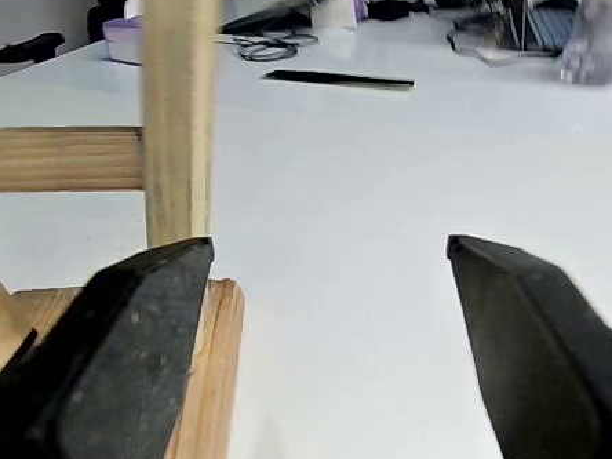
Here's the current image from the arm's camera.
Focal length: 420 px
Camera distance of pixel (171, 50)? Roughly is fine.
13 cm
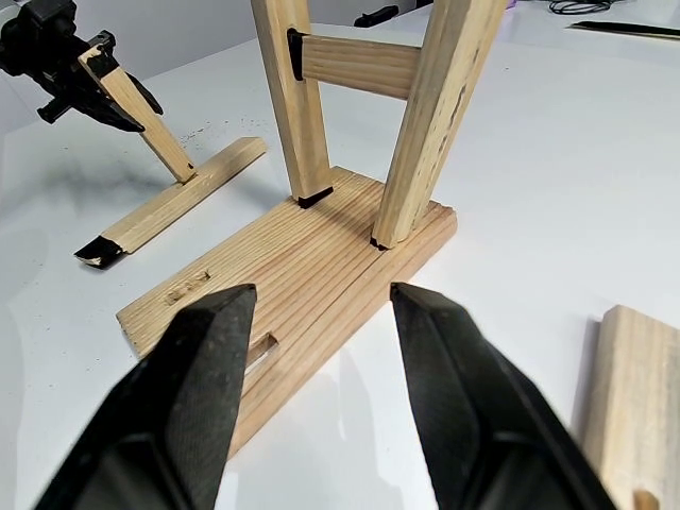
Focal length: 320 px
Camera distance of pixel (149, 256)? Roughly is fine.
30 cm
